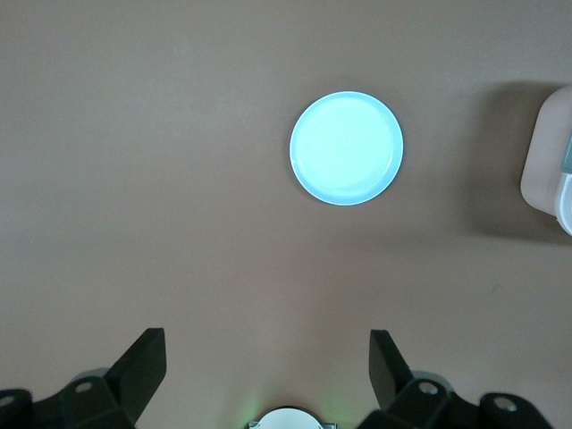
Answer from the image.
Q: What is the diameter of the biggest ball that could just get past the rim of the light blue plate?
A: 6.7 in
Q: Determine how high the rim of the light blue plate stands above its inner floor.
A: 0.4 in
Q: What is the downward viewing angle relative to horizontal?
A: 77°
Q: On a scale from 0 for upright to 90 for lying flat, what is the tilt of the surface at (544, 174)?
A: 9°
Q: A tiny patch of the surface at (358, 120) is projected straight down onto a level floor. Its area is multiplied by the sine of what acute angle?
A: 87°
